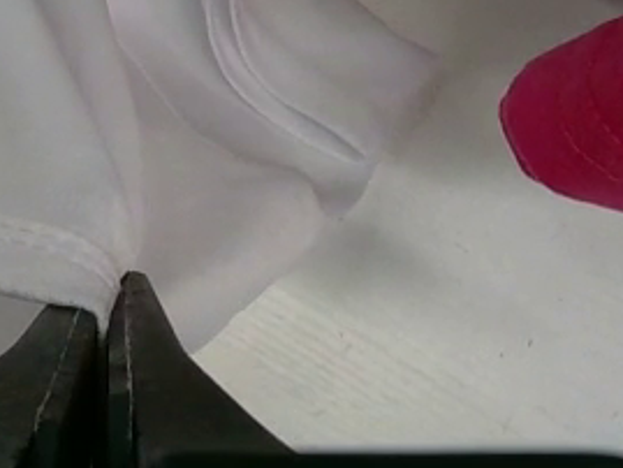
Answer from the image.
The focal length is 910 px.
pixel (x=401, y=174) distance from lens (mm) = 294
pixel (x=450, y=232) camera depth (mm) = 296
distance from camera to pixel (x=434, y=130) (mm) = 300
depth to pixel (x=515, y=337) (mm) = 298
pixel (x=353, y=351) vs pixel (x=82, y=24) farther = pixel (x=353, y=351)
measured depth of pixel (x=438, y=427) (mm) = 285
